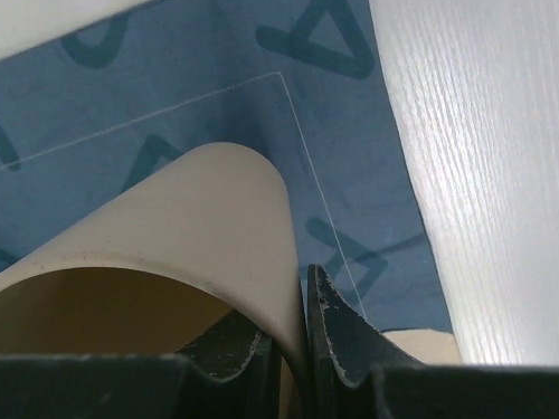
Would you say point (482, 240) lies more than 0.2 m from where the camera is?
Yep.
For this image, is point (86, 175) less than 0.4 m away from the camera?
Yep.
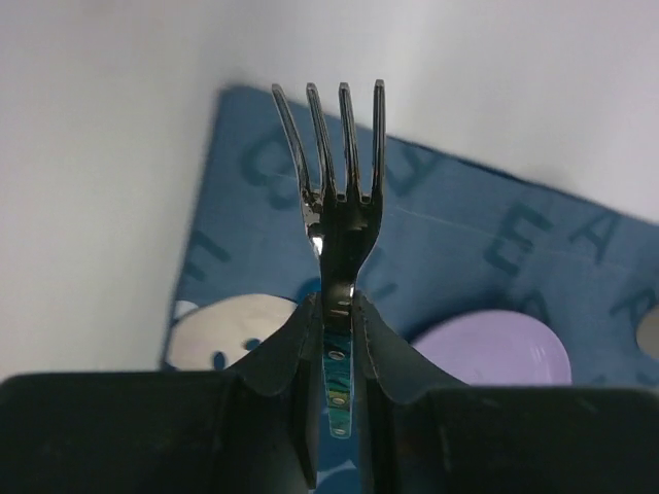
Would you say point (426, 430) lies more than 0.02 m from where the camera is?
Yep.
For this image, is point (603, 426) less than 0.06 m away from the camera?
Yep.
